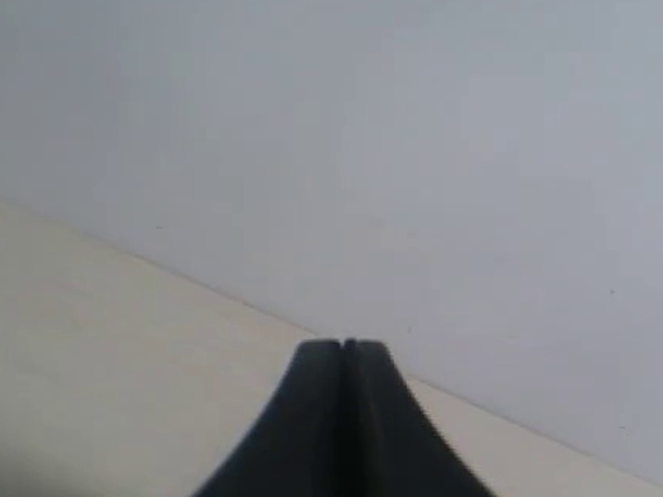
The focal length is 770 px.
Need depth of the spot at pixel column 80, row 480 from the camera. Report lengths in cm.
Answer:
Around 43.8 centimetres.
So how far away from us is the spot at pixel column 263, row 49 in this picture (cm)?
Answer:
It's 62.4 centimetres away.
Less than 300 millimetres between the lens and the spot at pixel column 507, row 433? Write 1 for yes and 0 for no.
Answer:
0
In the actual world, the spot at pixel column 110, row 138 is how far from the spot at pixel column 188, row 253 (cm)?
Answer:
~12.3 centimetres
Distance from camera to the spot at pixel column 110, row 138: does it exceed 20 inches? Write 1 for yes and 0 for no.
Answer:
1
